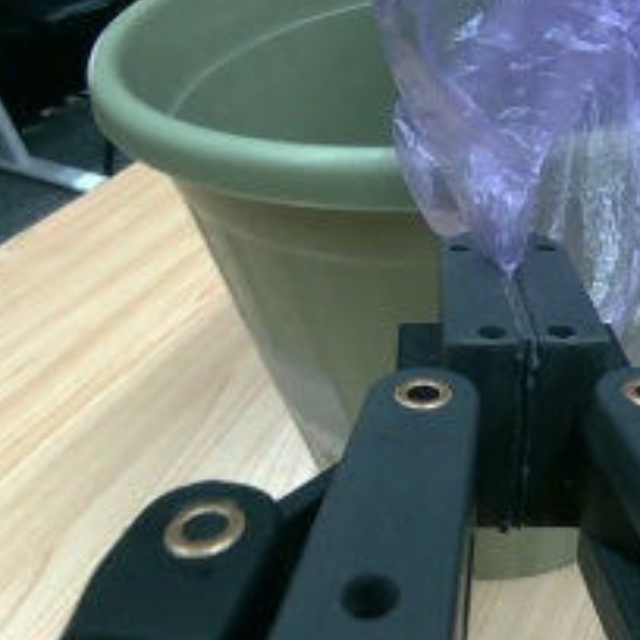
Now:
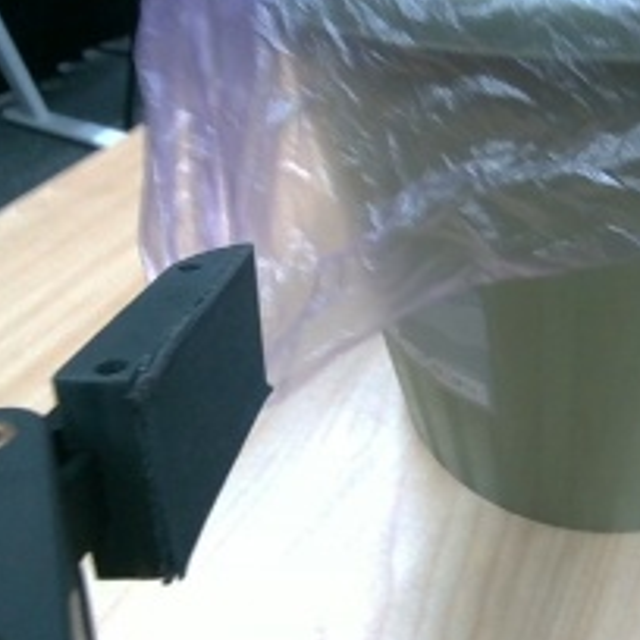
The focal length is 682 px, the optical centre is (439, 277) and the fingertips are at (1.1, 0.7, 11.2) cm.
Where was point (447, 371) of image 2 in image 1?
[324, 437]
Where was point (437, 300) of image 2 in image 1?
[298, 375]
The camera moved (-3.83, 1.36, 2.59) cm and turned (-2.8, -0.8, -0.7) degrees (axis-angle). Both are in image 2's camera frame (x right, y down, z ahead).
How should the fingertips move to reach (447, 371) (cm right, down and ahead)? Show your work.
In image 1: (324, 437)
Lens distortion: small
Without the rotation = (324, 437) rotated by (2.8, 0.8, 0.7) degrees = (333, 401)
Disparity in x = 333 - 447 = -114 px
Pixels from centre = 333 - 439 = -106 px
Depth = (focal length · move right - pixels from centre · move ahead) / disparity = (682 · (-3.83) - (-106) · 2.59) / (-114) = (-2612.06 - (-274.54)) / (-114) = -2337.52 / (-114) = 20.5 cm
Right of the camera = (x - centre x) · depth / focal length = (447 - 439) · 20.5 / 682 = 0.2 cm
Down from the camera = (y - centre y) · depth / focal length = (371 - 277) · 20.5 / 682 = 2.8 cm
From the fingertips = (right, down, depth) - fingertips = (0.2, 2.8, 20.5) - (1.1, 0.7, 11.2) = (-0.9, 2.1, 9.3) cm
If I closed now, would that point be between the fingertips? no
